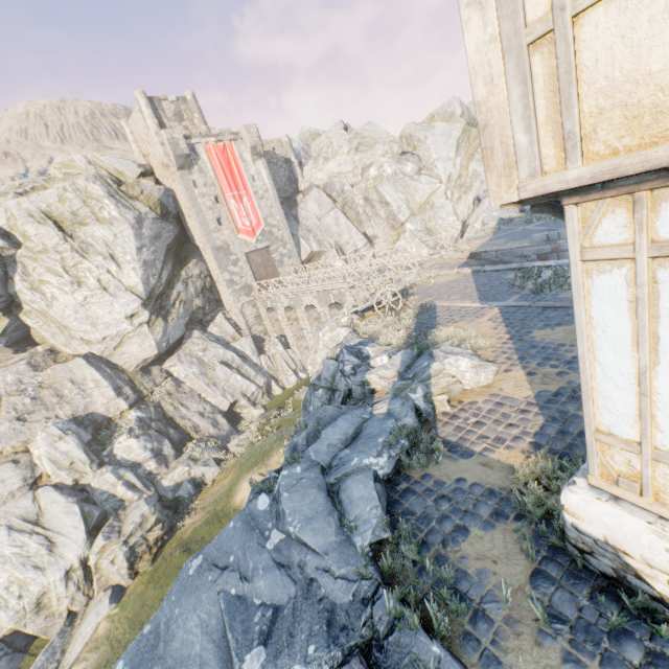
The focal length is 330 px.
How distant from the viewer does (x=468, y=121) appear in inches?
1484

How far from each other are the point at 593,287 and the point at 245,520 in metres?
5.78

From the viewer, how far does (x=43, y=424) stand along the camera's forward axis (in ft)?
68.8

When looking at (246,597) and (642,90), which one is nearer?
(642,90)

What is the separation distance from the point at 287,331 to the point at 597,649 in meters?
29.4

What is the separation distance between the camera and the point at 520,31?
225cm

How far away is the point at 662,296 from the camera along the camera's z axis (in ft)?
7.87

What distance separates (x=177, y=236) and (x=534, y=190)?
31.3 meters

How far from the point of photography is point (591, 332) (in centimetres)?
291

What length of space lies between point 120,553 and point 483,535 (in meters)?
18.8

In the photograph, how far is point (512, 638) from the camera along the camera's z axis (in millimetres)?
3355

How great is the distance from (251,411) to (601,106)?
2843cm

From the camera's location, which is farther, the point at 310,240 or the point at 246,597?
the point at 310,240

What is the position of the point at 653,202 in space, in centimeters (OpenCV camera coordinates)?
(213, -88, 223)

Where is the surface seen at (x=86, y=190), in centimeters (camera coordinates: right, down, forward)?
(-1836, -1063, 2473)

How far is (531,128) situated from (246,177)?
3343 cm

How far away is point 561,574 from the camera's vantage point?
3.72 metres

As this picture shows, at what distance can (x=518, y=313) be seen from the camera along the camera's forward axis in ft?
33.9

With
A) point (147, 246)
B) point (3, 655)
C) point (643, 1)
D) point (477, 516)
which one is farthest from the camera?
point (147, 246)

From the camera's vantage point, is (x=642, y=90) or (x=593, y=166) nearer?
(x=642, y=90)

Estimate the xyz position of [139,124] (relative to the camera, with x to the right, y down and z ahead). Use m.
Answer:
(-19.07, -20.50, 32.72)

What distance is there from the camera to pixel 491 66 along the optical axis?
98.7 inches

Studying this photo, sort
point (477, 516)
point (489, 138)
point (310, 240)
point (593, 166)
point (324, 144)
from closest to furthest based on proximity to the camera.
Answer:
point (593, 166) < point (489, 138) < point (477, 516) < point (310, 240) < point (324, 144)
